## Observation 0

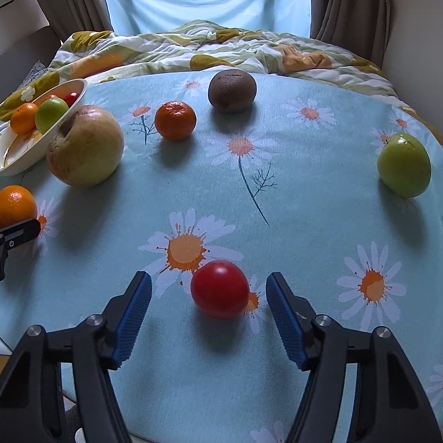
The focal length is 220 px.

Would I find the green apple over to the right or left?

left

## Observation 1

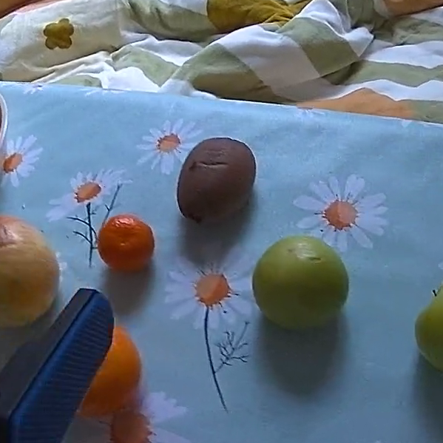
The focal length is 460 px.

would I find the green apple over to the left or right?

right

